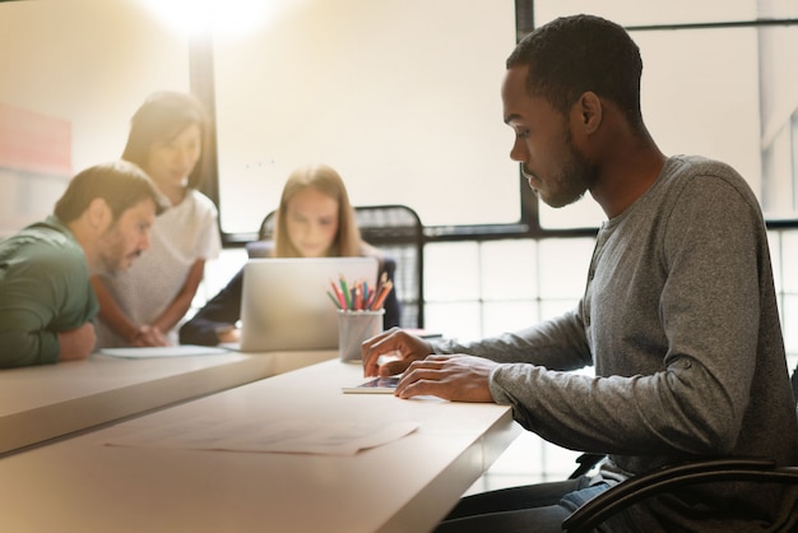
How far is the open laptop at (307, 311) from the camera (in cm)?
216.6
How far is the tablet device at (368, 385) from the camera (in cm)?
147.9
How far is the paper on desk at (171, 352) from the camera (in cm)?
218.0
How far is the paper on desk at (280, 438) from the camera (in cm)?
106.2
